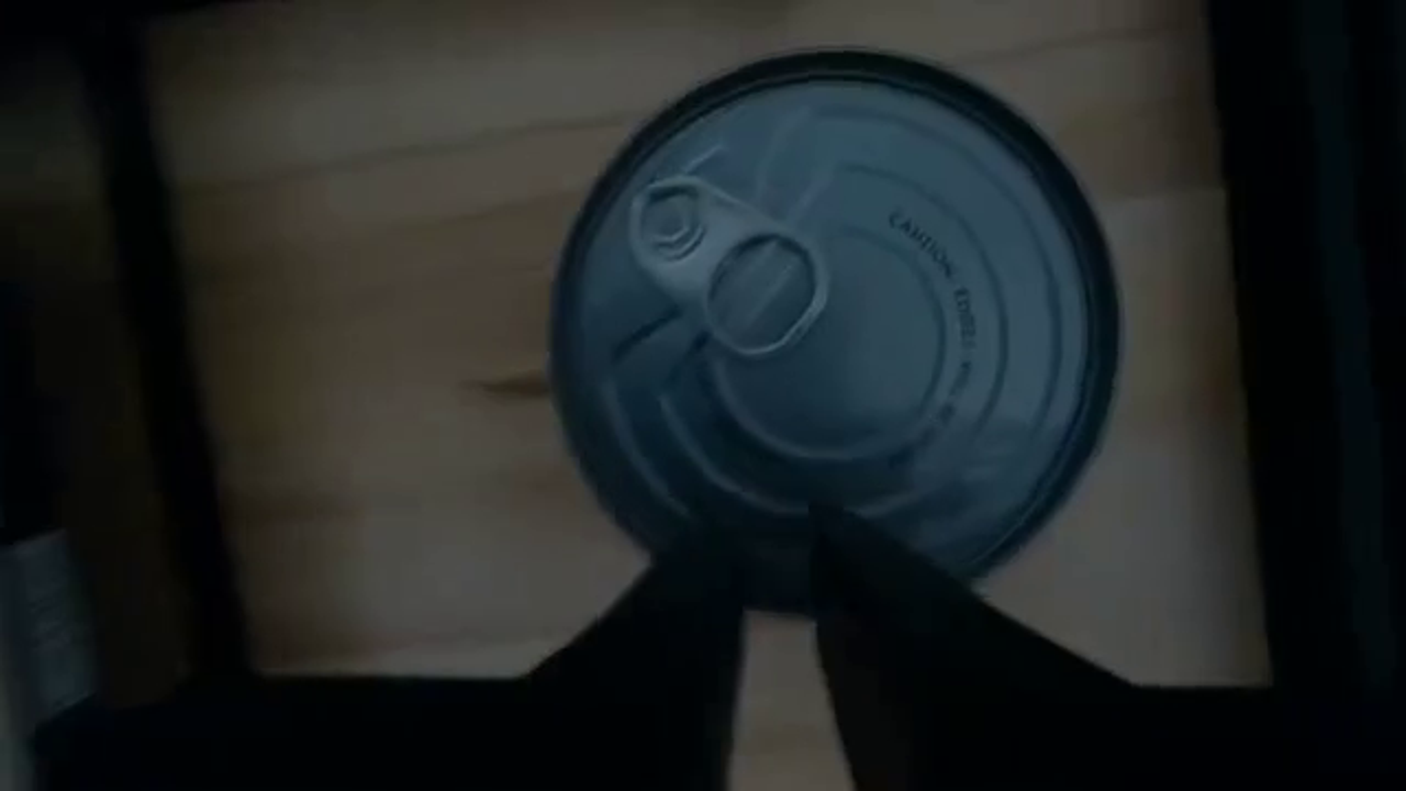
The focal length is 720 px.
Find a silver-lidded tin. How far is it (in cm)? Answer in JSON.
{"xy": [835, 310], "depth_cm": 11.0}
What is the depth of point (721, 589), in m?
0.07
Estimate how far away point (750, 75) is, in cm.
10.8
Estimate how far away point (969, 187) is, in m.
0.11
